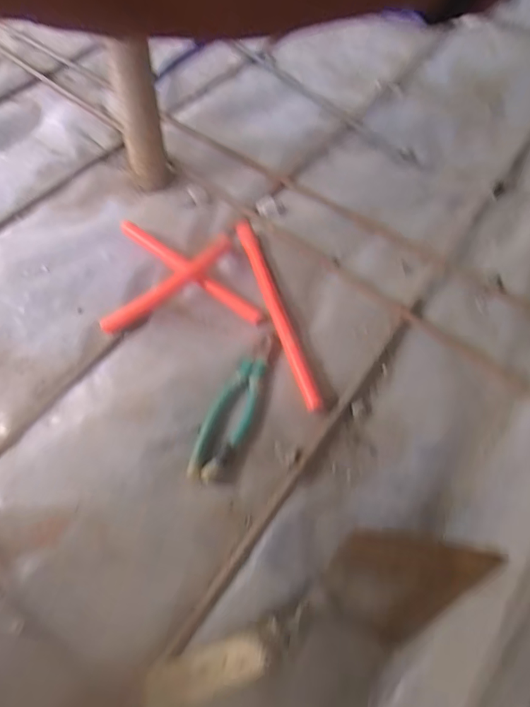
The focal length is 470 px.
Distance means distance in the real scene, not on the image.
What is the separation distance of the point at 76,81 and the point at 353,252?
0.723 meters

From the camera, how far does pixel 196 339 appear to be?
63.7 centimetres

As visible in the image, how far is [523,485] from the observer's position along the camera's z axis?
546 mm

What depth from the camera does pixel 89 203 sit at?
768 millimetres

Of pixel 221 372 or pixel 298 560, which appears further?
pixel 221 372

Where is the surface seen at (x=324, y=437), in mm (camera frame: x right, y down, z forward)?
(71, 100, 563)

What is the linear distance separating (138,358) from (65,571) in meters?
0.257

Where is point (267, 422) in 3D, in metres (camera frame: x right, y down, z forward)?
(0.003, 0.082, 0.556)

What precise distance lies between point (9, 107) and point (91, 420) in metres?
0.731

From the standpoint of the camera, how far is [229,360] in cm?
61.6

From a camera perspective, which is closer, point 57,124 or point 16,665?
point 16,665

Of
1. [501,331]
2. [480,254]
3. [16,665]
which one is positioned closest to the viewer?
[16,665]

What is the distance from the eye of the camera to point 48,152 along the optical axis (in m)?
0.852

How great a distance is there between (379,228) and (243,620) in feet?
1.939

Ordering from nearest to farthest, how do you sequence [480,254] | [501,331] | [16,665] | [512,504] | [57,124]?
[16,665] < [512,504] < [501,331] < [480,254] < [57,124]

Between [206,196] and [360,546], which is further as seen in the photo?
[206,196]

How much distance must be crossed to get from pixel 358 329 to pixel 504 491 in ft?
0.862

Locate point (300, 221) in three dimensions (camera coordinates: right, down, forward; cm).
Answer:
(5.7, -21.6, 76.8)

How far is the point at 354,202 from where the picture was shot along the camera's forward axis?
86.4 cm

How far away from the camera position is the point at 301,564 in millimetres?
480

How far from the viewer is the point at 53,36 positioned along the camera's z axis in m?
1.020

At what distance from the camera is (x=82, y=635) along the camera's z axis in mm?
445

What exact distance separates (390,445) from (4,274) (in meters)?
0.593
